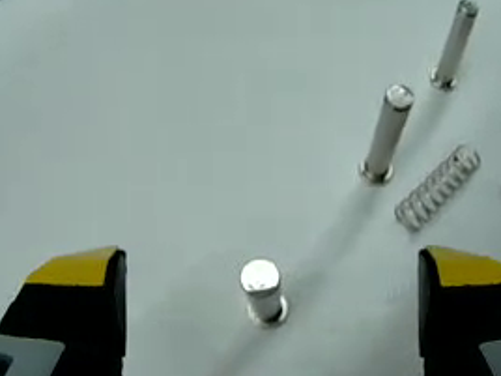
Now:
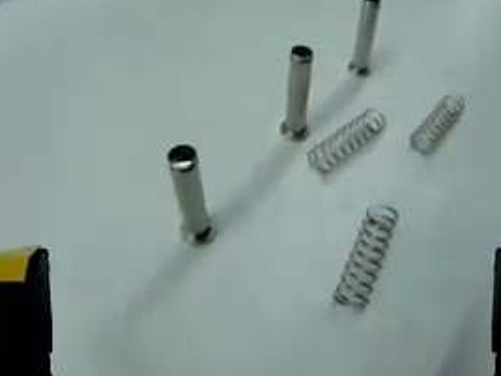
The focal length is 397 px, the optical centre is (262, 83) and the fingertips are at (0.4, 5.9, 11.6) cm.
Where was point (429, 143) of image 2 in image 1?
out of view
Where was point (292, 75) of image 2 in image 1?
[382, 121]
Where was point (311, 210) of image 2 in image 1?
[399, 278]
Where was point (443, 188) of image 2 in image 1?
out of view
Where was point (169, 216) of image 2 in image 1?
[236, 289]
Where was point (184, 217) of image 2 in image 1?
[253, 302]
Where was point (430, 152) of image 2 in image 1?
out of view
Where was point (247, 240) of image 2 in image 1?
[327, 319]
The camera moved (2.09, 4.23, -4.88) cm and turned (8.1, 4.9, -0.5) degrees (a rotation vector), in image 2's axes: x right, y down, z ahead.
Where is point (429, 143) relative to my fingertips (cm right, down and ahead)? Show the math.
Match in image 1: out of view, so can't triangulate
Depth by eye ≈ 21.9 cm
Right of the camera ≈ 9.9 cm
Down from the camera ≈ 3.5 cm
From the fingertips = (right, down, depth) - fingertips = (9.9, 3.5, 21.9) - (0.4, 5.9, 11.6) = (9.5, -2.4, 10.3) cm
Between the fingers? no
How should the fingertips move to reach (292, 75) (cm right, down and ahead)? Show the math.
Match in image 1: (382, 121)
Lens distortion: small
Without the rotation = (382, 121) rotated by (-8.1, -4.9, 0.5) degrees = (348, 178)
Disparity in y = 178 - 75 = 103 px
Pixels from centre = 178 - 83 = 95 px
Depth = (focal length * move down - pixels from centre * move ahead) / disparity = (397 * 4.23 - 95 * (-4.88)) / 103 = (1679.31 - (-463.6)) / 103 = 2142.91 / 103 = 20.8 cm
Right of the camera = (x - centre x) * depth / focal length = (292 - 262) * 20.8 / 397 = 1.6 cm
Down from the camera = (y - centre y) * depth / focal length = (75 - 83) * 20.8 / 397 = -0.4 cm
From the fingertips = (right, down, depth) - fingertips = (1.6, -0.4, 20.8) - (0.4, 5.9, 11.6) = (1.2, -6.3, 9.2) cm
Between the fingers? no
